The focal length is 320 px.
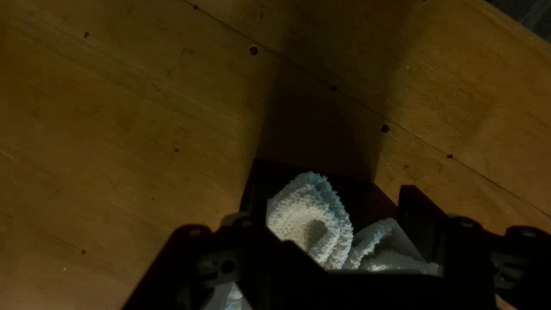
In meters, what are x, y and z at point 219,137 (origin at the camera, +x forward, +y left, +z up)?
(0.338, 0.061, 0.020)

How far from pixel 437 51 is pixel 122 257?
414 millimetres

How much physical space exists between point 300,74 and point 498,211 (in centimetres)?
26.8

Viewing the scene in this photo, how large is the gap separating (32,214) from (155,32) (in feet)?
0.831

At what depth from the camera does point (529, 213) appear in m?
0.353

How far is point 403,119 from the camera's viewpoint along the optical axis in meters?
0.331

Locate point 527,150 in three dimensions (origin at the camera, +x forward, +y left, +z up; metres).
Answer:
(0.337, -0.268, 0.007)

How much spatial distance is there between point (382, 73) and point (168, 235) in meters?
0.294

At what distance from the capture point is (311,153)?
0.341 m

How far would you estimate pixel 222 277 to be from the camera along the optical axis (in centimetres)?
11.5

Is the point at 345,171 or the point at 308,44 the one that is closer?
the point at 308,44

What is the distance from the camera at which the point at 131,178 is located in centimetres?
35.0

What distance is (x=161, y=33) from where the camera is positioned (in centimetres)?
31.5

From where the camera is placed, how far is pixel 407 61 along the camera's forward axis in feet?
1.042

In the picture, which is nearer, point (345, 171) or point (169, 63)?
point (169, 63)

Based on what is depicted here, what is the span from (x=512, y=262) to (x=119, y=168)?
1.144ft

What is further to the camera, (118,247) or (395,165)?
(118,247)

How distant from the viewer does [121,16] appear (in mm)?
312

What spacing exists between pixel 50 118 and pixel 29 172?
0.069m

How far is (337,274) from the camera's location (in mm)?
93

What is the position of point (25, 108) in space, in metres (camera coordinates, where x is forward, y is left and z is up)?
(0.335, 0.266, 0.051)
